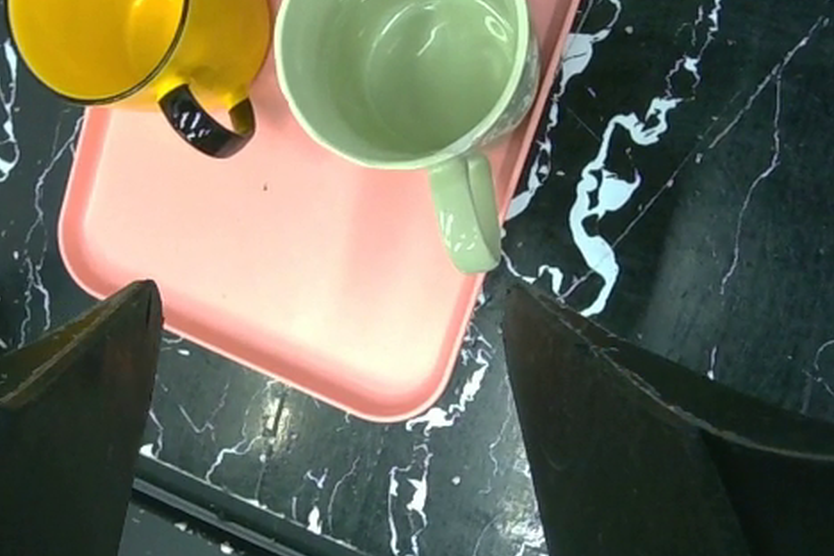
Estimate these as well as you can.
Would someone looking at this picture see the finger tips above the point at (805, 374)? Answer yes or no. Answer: Yes.
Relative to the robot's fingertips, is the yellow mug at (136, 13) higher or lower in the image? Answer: The yellow mug at (136, 13) is higher in the image.
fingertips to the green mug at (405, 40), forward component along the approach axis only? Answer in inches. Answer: Counting only the direction the gripper points, the green mug at (405, 40) is ahead of the jaw tips by 7.1 in.
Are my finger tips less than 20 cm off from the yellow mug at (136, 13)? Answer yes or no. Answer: No
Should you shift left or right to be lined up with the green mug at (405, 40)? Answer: From the hand's current position, the green mug at (405, 40) is to the right.
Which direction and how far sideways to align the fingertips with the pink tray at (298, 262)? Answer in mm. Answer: Laterally, the pink tray at (298, 262) lies away from the gripper tips by 17 mm left.
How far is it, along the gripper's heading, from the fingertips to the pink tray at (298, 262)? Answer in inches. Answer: The approach-axis offset between the TCP and the pink tray at (298, 262) is 4.7 in.
